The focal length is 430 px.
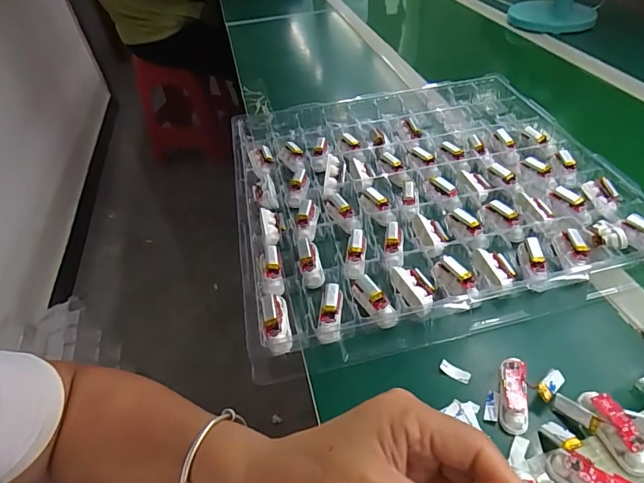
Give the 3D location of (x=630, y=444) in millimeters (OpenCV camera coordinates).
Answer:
(222, 145, 290)

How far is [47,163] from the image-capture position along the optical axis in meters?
1.667

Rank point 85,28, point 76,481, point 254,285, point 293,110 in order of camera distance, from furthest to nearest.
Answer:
point 85,28, point 293,110, point 254,285, point 76,481

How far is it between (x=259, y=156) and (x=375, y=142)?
168 mm

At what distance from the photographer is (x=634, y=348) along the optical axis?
0.363m

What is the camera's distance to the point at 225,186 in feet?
6.185

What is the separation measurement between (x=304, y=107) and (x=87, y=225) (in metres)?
1.379

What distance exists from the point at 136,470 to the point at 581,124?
120.5cm

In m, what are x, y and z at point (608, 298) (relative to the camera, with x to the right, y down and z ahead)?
(0.281, 0.055, 0.399)

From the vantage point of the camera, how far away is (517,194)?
49.7 centimetres

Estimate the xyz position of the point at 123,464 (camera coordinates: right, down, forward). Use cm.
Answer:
(-12.1, 13.8, 28.0)

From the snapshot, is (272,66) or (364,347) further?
(272,66)

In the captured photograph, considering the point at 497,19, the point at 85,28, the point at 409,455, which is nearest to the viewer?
the point at 409,455

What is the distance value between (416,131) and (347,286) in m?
0.294

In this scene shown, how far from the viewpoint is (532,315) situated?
15.61 inches

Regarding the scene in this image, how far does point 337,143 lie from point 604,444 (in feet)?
1.624

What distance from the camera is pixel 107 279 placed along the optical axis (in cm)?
163.5

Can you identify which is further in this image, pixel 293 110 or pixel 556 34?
pixel 556 34

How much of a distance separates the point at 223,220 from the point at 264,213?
4.332 feet

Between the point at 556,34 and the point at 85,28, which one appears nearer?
the point at 556,34

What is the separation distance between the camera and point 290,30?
4.014ft

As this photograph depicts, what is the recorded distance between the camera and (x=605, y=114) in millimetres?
1020

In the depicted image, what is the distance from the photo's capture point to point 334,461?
20.1cm
